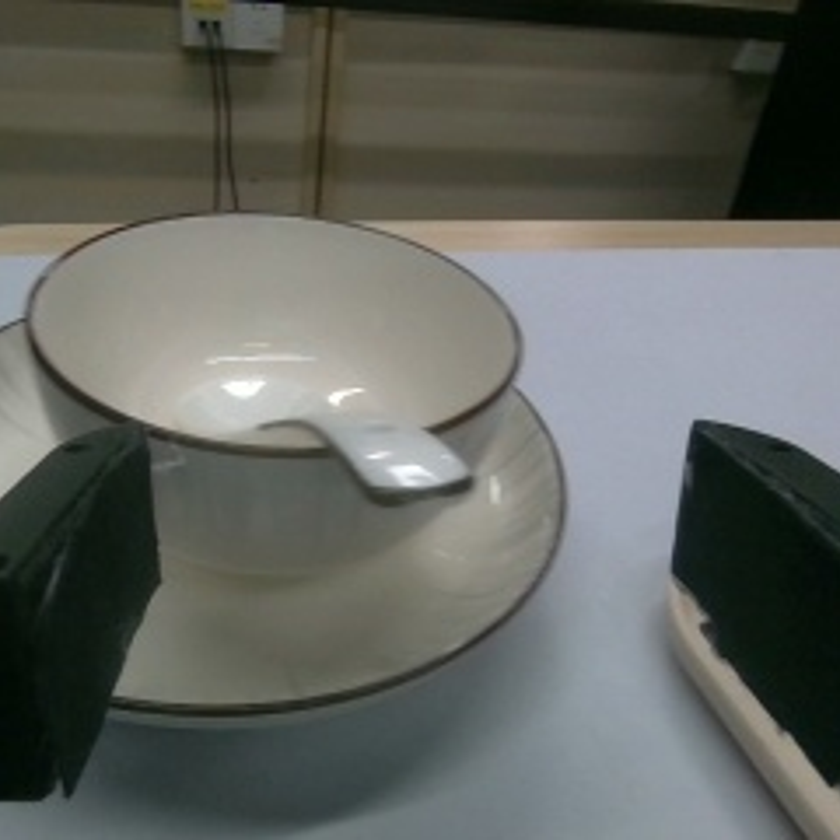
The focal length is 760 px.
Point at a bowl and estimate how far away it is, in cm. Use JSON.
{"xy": [225, 323], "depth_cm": 22.1}
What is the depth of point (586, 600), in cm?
21.1
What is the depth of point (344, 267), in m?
0.224
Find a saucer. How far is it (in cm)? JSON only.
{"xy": [264, 649], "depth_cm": 17.1}
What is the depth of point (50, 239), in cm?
43.3
